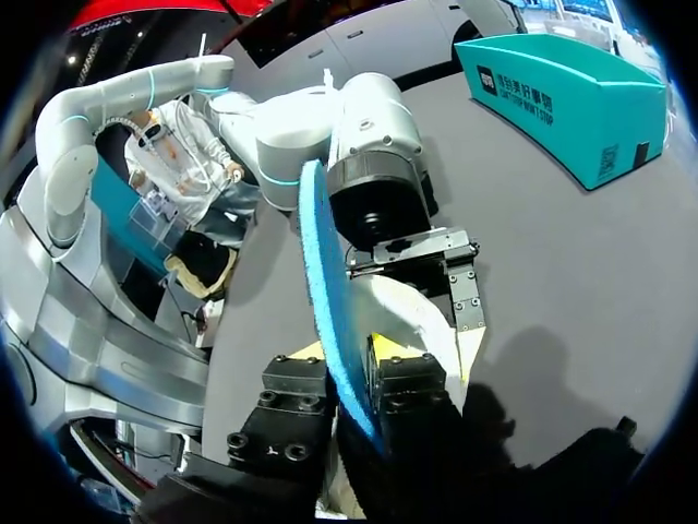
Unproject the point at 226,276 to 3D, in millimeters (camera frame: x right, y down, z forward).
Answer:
(-925, 178, 1534)

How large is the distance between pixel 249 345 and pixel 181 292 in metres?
0.952

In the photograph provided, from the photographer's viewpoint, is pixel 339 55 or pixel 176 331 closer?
pixel 176 331

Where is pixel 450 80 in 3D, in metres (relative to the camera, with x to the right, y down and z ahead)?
(0.312, -0.538, 0.524)

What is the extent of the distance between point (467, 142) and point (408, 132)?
0.628ft

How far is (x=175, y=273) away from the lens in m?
0.920

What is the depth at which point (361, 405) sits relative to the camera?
75 millimetres

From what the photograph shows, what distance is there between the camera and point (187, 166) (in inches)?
36.96

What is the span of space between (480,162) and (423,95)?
1.295 ft

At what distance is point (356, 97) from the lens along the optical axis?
0.769 feet

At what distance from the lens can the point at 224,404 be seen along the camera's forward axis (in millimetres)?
254

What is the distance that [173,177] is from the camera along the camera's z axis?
0.918 m

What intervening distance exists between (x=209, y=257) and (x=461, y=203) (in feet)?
5.980

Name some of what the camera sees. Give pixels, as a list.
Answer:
- shoe (404, 311)
- insole (328, 307)

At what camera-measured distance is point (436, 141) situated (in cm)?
36.0

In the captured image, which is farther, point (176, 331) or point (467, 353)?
point (176, 331)

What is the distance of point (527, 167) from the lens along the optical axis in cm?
23.0

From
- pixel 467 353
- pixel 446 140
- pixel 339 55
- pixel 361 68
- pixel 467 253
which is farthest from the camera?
pixel 361 68
